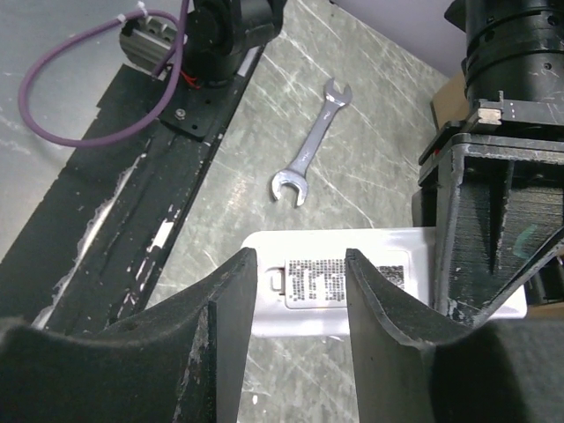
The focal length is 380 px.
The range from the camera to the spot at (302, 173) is 49 centimetres.
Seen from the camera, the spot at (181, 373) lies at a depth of 7 centimetres.
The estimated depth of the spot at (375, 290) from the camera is 10 centimetres.
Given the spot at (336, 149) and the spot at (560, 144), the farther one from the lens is the spot at (336, 149).
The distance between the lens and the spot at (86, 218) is 38 centimetres.
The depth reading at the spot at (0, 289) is 34 centimetres.
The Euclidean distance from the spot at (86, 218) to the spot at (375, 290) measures 36 centimetres.
